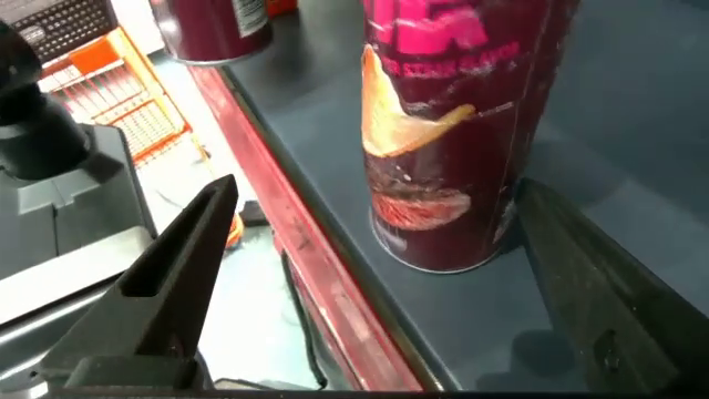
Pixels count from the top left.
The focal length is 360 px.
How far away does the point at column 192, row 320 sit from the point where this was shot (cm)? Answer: 8.8
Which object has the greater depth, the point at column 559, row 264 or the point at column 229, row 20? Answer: point at column 229, row 20
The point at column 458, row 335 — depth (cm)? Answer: 15.1
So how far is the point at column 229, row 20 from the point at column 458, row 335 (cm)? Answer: 19.2
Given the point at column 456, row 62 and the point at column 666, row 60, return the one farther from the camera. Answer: point at column 666, row 60
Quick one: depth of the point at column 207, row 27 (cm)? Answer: 19.0
